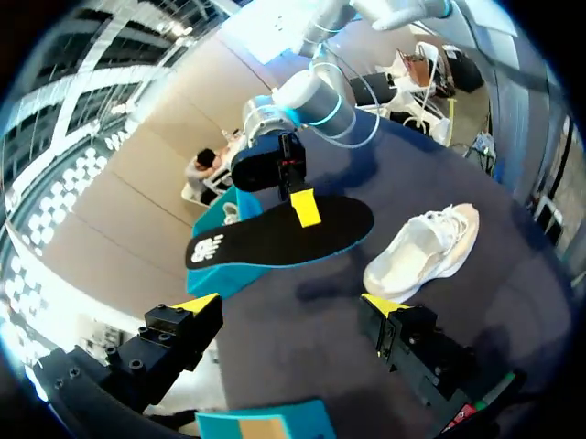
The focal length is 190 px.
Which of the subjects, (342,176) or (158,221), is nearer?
(342,176)

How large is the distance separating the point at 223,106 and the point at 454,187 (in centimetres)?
237.8

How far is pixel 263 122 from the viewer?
298 millimetres

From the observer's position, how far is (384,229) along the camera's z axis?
43.8 centimetres

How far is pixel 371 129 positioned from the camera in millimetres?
654

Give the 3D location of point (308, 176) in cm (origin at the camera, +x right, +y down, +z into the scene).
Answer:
(6.5, -18.5, 73.1)

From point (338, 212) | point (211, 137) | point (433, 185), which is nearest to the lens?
point (338, 212)

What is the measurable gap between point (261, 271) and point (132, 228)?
6.176 ft

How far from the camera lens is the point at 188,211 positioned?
2392mm

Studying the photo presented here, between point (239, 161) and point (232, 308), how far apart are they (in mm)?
525

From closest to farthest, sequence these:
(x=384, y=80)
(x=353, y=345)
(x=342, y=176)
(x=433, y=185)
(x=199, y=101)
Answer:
(x=353, y=345) < (x=433, y=185) < (x=342, y=176) < (x=384, y=80) < (x=199, y=101)

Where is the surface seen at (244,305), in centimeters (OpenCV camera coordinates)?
(-15.3, 26.3, 57.8)

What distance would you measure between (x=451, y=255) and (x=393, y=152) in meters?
0.400

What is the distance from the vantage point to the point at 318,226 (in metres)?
0.213

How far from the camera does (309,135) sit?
903mm

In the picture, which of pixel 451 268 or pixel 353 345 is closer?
pixel 451 268

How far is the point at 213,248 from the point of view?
0.232 meters

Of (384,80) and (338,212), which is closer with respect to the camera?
(338,212)

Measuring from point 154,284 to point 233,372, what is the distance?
161.7 cm

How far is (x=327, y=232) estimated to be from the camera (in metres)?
0.206

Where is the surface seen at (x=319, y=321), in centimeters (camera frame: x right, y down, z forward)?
(6.5, 23.0, 41.2)

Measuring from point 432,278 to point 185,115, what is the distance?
106.81 inches

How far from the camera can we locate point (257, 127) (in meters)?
0.303
